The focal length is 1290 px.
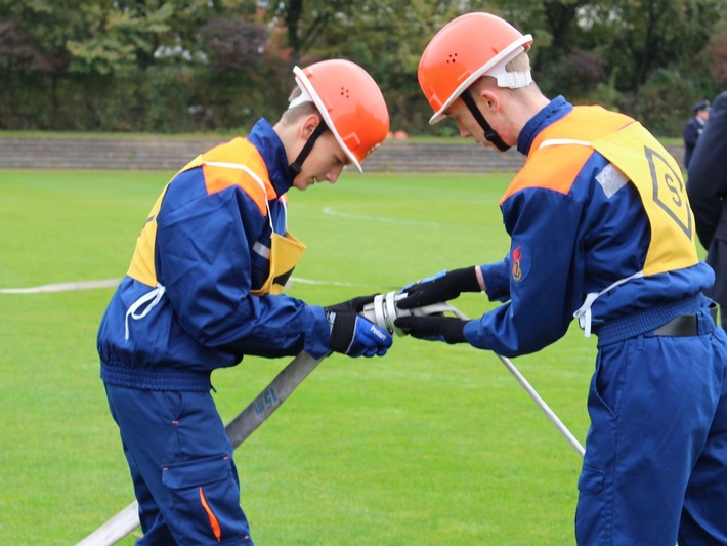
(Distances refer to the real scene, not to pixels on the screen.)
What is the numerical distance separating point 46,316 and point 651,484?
8767mm

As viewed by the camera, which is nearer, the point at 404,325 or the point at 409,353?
the point at 404,325

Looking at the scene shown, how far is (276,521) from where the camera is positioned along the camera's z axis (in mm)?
6137

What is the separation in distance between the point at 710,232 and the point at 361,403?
2579mm

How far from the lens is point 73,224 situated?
21.0m

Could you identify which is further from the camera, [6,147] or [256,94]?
[256,94]

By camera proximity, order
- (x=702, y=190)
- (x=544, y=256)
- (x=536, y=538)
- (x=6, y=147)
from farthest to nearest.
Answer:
(x=6, y=147) → (x=702, y=190) → (x=536, y=538) → (x=544, y=256)

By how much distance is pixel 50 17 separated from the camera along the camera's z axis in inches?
1925

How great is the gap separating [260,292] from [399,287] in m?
9.15

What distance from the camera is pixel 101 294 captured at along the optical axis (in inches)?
520

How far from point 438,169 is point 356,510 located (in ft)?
120

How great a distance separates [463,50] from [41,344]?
22.9 feet

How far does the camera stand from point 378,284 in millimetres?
13812

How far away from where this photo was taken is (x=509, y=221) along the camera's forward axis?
415 centimetres

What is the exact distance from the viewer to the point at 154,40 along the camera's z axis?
51.9 metres

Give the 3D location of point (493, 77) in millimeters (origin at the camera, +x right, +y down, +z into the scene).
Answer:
(431, -651, 4285)

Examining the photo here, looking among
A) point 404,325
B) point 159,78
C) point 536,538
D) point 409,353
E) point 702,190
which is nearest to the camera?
point 404,325

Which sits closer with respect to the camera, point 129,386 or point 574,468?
point 129,386

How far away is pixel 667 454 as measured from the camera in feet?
13.1

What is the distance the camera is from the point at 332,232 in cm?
2023

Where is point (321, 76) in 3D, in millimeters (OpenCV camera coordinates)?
(-148, -685, 4484)

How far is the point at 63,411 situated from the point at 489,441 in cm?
277

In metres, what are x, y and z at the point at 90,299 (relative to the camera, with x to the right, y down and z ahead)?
(-2.73, 0.27, 12.88)
